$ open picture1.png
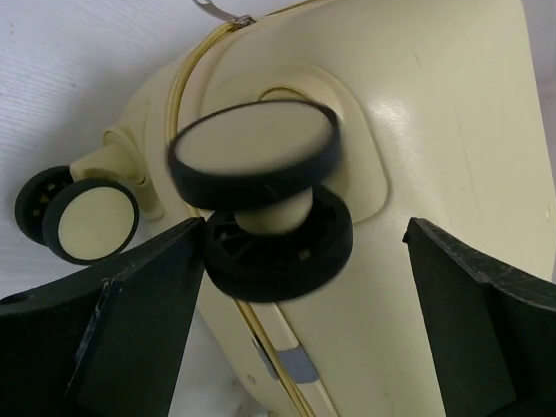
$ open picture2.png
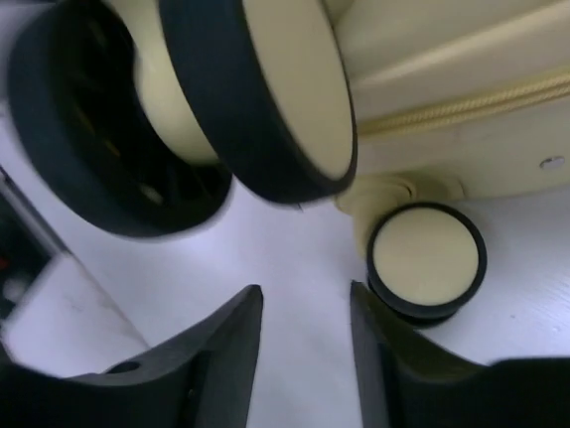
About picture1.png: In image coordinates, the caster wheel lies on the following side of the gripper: left.
